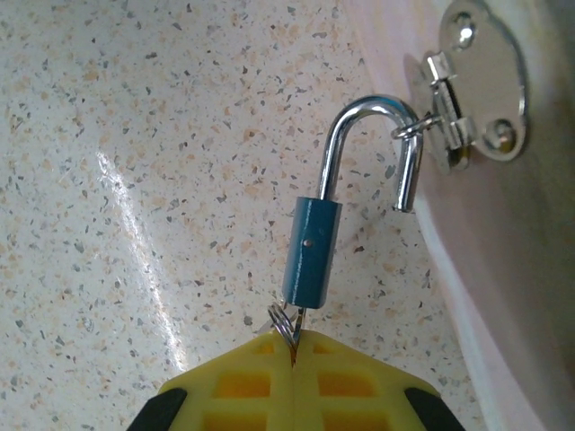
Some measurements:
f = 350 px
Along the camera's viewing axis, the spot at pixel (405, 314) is 125 mm out.
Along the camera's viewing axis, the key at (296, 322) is 89 mm out.
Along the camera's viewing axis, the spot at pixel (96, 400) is 136 mm out.
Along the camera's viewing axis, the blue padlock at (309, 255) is 76 mm out.
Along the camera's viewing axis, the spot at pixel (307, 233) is 76 mm out.
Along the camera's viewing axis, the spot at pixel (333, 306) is 127 mm out.
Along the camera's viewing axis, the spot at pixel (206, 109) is 128 mm out.
